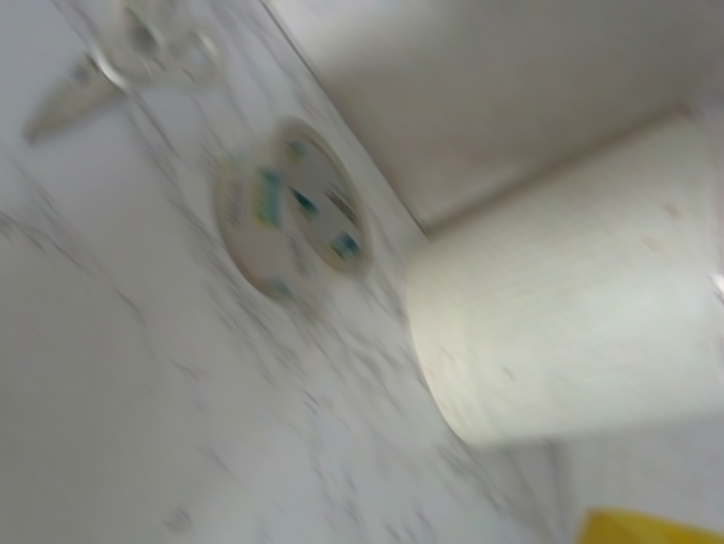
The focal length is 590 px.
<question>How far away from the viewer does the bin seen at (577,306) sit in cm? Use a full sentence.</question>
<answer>In this image, the depth of the bin seen at (577,306) is roughly 44cm.</answer>
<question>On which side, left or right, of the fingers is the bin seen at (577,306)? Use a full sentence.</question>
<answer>Relative to the gripper, the bin seen at (577,306) is on the right.</answer>
